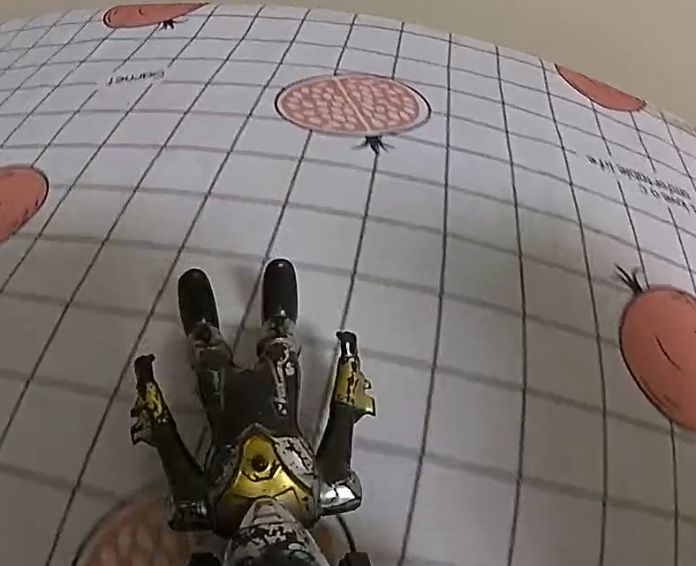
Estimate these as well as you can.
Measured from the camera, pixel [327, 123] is 237 mm away.
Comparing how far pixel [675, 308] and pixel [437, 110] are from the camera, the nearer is pixel [675, 308].
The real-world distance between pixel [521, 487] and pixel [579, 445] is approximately 26 mm.
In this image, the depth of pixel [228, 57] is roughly 278 mm.
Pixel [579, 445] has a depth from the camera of 148 mm.
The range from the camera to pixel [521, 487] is 137 mm.
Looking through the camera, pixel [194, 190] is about 200 mm away.
